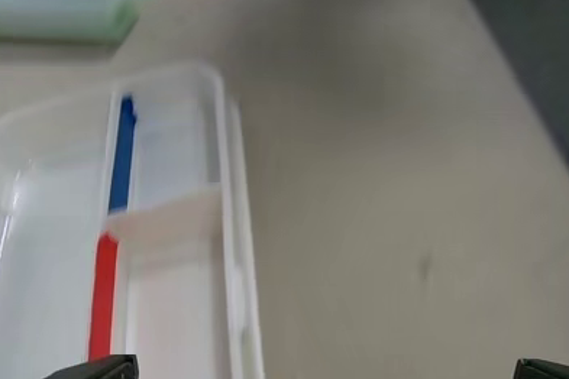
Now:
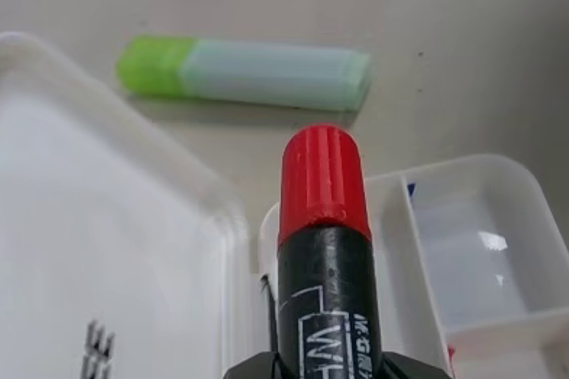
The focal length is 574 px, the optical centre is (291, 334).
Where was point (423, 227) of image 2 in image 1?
[141, 139]
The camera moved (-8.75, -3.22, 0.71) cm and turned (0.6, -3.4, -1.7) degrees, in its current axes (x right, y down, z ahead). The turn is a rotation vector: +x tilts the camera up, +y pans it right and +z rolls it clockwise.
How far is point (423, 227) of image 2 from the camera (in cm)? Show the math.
Same point in image 1: (141, 139)
Lens distortion: small
Corrected for the turn = (141, 139) rotated by (-0.6, 3.4, 1.7) degrees = (183, 144)
Disparity in x = 183 - 423 = -240 px
Pixels from centre = 183 - 291 = -108 px
Depth = (focal length * move right - pixels from centre * move ahead) / disparity = (574 * (-8.75) - (-108) * 0.71) / (-240) = (-5022.5 - (-76.68)) / (-240) = -4945.82 / (-240) = 20.6 cm
